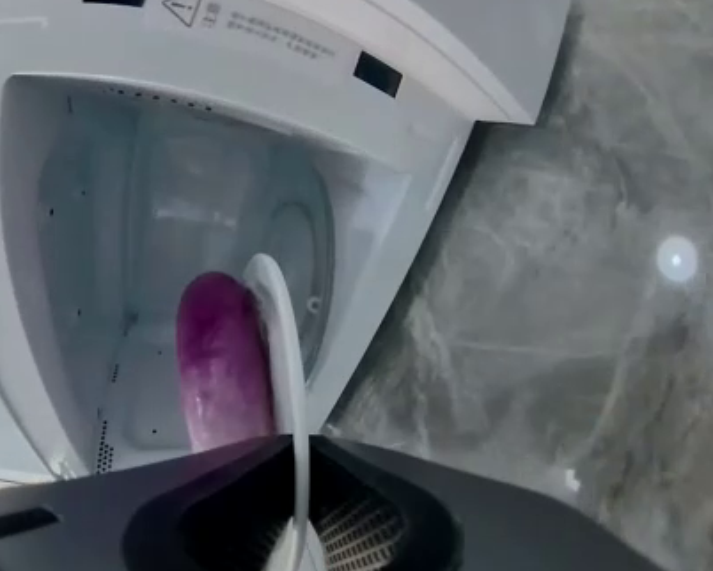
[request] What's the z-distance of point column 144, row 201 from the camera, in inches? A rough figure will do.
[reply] 11 in.
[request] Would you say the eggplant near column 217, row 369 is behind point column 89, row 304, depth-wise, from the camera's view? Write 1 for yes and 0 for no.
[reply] 0
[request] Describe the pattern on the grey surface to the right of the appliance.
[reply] It has a cloudy, marble-like pattern with pale veins.
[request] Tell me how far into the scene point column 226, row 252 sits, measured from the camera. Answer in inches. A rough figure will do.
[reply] 14 in.
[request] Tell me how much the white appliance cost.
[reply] Can't tell from the photo.
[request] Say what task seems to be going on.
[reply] Moving a plate of food into or out of a microwave.
